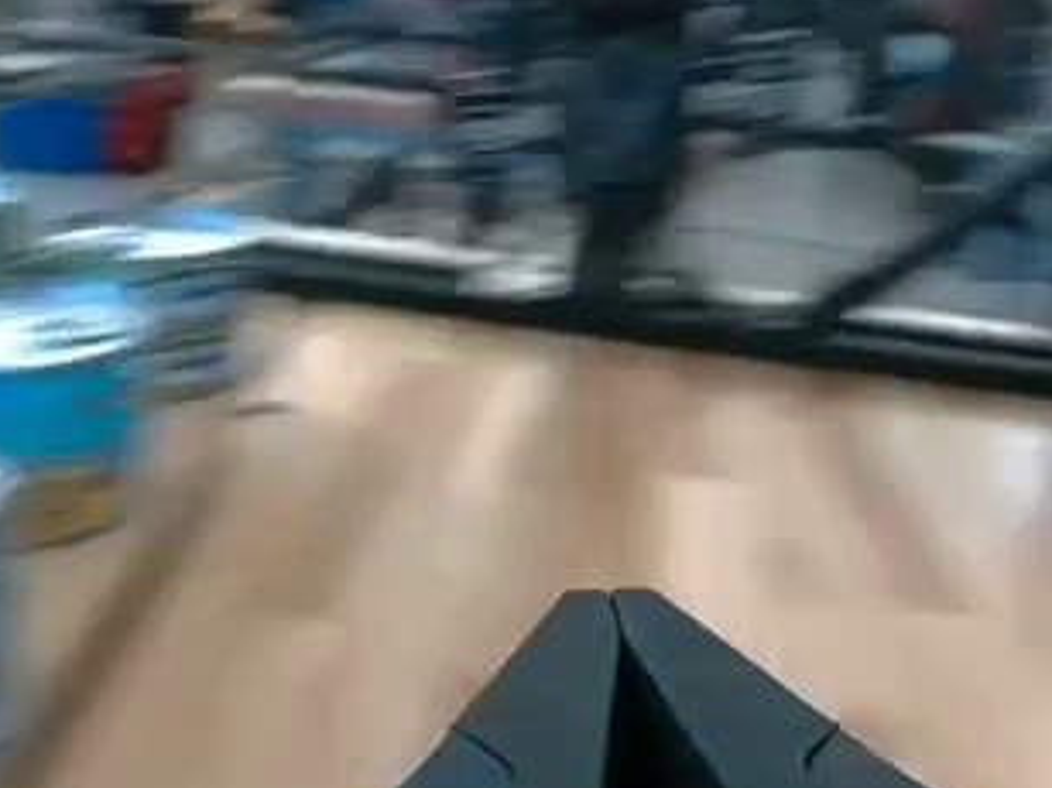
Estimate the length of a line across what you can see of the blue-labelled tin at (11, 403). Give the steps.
True size ≈ 8.8 cm
Opposite edges: (0, 296), (28, 548)
Size in pixels = √((28 - 0)² + (548 - 296)²) = 254 px
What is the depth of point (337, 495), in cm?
51.1
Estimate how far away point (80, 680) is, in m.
0.37
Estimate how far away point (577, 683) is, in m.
0.08
